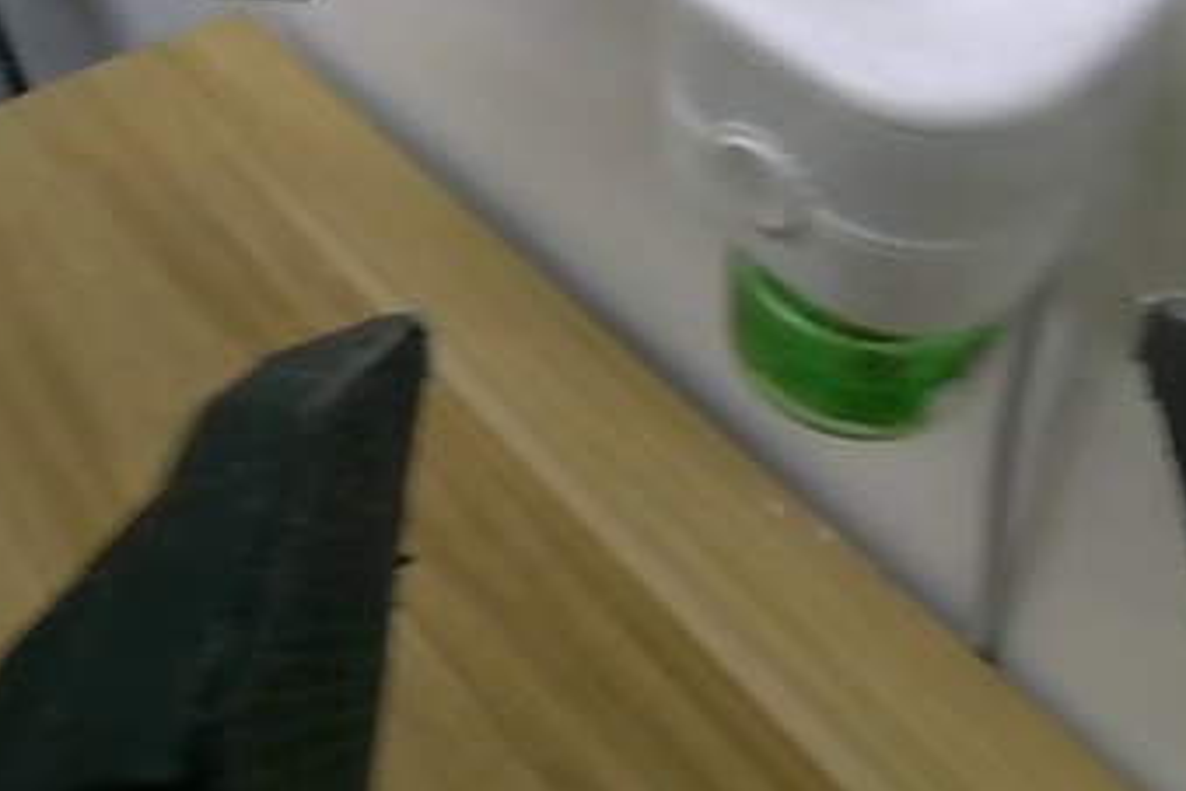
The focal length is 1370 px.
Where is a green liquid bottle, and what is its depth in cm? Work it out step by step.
Position in the image: (851, 351)
Opposite edges: (731, 331), (944, 389)
Apparent span = sqrt((944 - 731)^2 + (389 - 331)^2) = 221 px
True span: about 3.4 cm
Distance from the camera = focal length * true span / apparent span = 1370 * 3.4 / 221 = 21.1 cm
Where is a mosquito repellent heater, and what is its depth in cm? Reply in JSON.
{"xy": [918, 89], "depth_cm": 15.2}
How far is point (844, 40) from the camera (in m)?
0.15
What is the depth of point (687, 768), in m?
0.34
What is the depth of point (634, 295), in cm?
46.6
